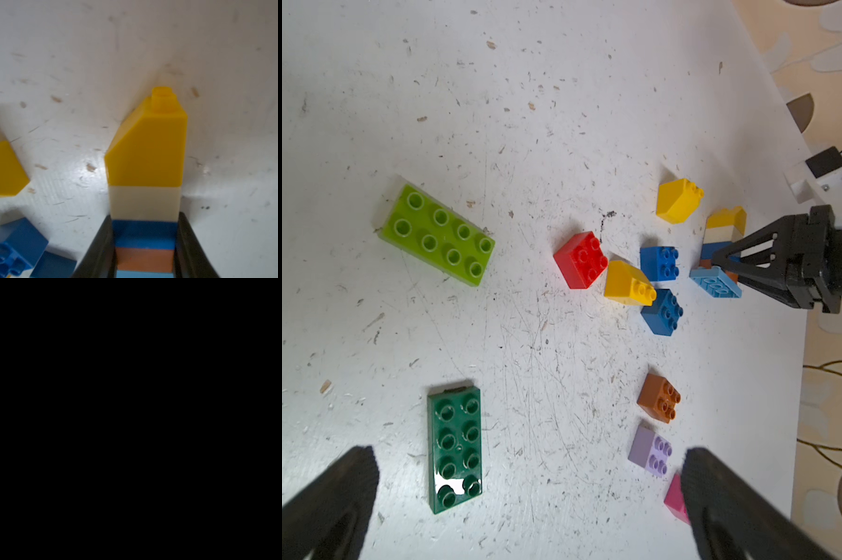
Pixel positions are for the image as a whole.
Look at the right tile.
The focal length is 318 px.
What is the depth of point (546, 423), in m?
0.24
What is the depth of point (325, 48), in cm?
16.4
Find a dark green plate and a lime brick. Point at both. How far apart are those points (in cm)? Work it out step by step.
Dark green plate: pixel (455, 449), depth ≈ 19.2 cm
Lime brick: pixel (437, 234), depth ≈ 18.6 cm
Gap across the image ≈ 12.1 cm
Depth gap = 19.2 - 18.6 = 0.6 cm
Straight-line distance = √(gap across the image² + depth gap²) = √(12.1² + 0.6²) = 12.1 cm
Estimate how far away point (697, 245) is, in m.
0.38
